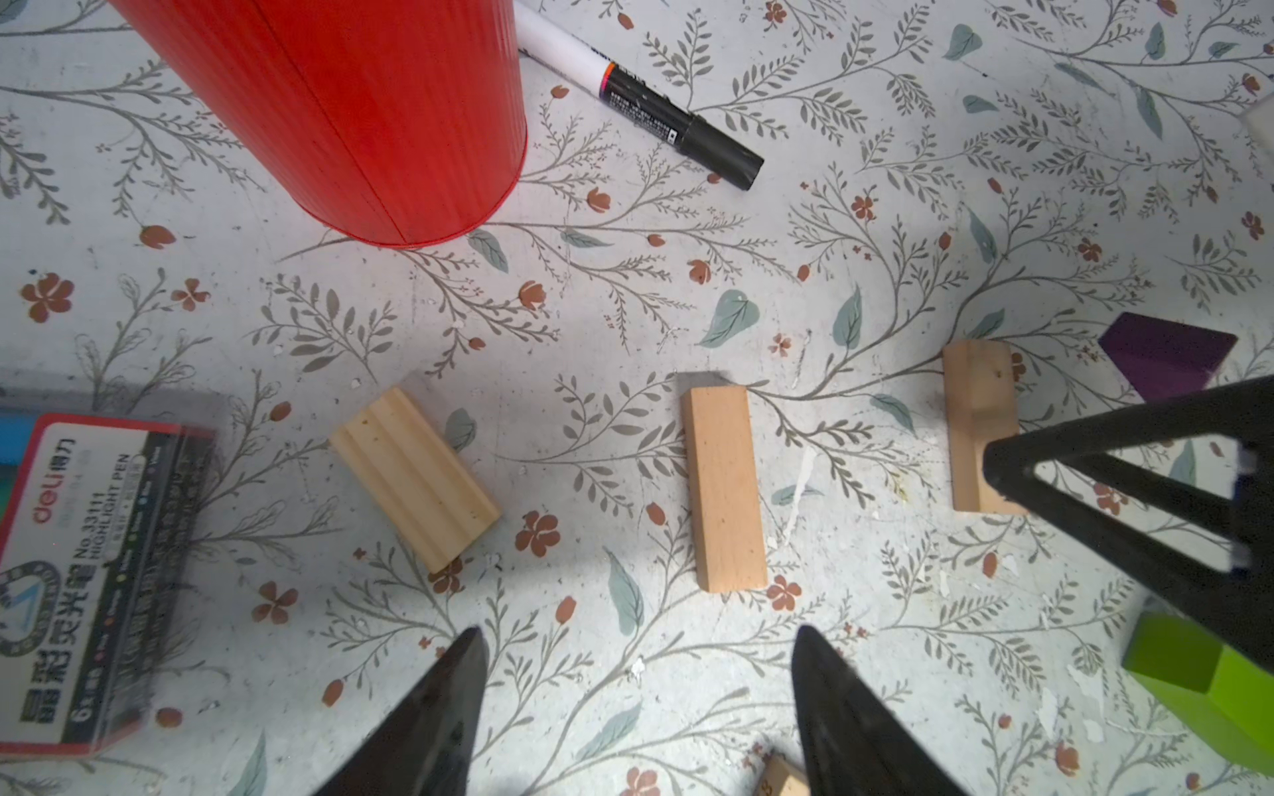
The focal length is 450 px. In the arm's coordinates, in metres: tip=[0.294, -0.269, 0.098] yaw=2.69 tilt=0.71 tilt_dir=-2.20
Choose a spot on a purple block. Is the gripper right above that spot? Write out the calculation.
Purple block: pixel (1165, 355)
Where the gripper would land: (599, 588)
Offset right in the image ≈ 0.277 m
Offset up in the image ≈ 0.098 m
Image right, in the arm's axes = (cos(yaw), sin(yaw)) = (cos(2.69), sin(2.69)) = (-0.900, 0.436)
Image up, in the arm's axes = (-sin(yaw), cos(yaw)) = (-0.436, -0.900)
Move = offset right × image right + offset up × image up = 0.277 × (-0.900, 0.436) + 0.098 × (-0.436, -0.900) = (-0.292, 0.033) m
Goal = tip + move = (0.294, -0.269) + (-0.292, 0.033) = (0.002, -0.236) m
Length of the move = √((-0.292)² + 0.033²) = 0.294 m
Lined up (within 0.02 m)? 0.294 ≥ 0.02, so no
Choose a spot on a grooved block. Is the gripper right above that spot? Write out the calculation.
Grooved block: pixel (979, 391)
Where the gripper would land: (599, 588)
Offset right in the image ≈ 0.171 m
Offset up in the image ≈ 0.078 m
Image right, in the arm's axes = (cos(yaw), sin(yaw)) = (cos(2.69), sin(2.69)) = (-0.900, 0.436)
Image up, in the arm's axes = (-sin(yaw), cos(yaw)) = (-0.436, -0.900)
Move = offset right × image right + offset up × image up = 0.171 × (-0.900, 0.436) + 0.078 × (-0.436, -0.900) = (-0.188, 0.004) m
Goal = tip + move = (0.294, -0.269) + (-0.188, 0.004) = (0.106, -0.265) m
Length of the move = √((-0.188)² + 0.004²) = 0.188 m
Lined up (within 0.02 m)? 0.188 ≥ 0.02, so no
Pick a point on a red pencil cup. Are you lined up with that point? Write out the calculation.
Red pencil cup: pixel (369, 97)
Where the gripper would land: (599, 588)
Offset right in the image ≈ -0.072 m
Offset up in the image ≈ 0.132 m
Image right, in the arm's axes = (cos(yaw), sin(yaw)) = (cos(2.69), sin(2.69)) = (-0.900, 0.436)
Image up, in the arm's axes = (-sin(yaw), cos(yaw)) = (-0.436, -0.900)
Move = offset right × image right + offset up × image up = -0.072 × (-0.900, 0.436) + 0.132 × (-0.436, -0.900) = (0.007, -0.150) m
Goal = tip + move = (0.294, -0.269) + (0.007, -0.150) = (0.301, -0.419) m
Length of the move = √(0.007² + (-0.150)²) = 0.150 m
Lined up (within 0.02 m)? 0.150 ≥ 0.02, so no
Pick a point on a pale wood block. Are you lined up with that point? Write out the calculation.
Pale wood block: pixel (405, 462)
Where the gripper would land: (599, 588)
Offset right in the image ≈ -0.072 m
Offset up in the image ≈ 0.044 m
Image right, in the arm's axes = (cos(yaw), sin(yaw)) = (cos(2.69), sin(2.69)) = (-0.900, 0.436)
Image up, in the arm's axes = (-sin(yaw), cos(yaw)) = (-0.436, -0.900)
Move = offset right × image right + offset up × image up = -0.072 × (-0.900, 0.436) + 0.044 × (-0.436, -0.900) = (0.046, -0.071) m
Goal = tip + move = (0.294, -0.269) + (0.046, -0.071) = (0.340, -0.340) m
Length of the move = √(0.046² + (-0.071)²) = 0.085 m
Lined up (within 0.02 m)? 0.085 ≥ 0.02, so no
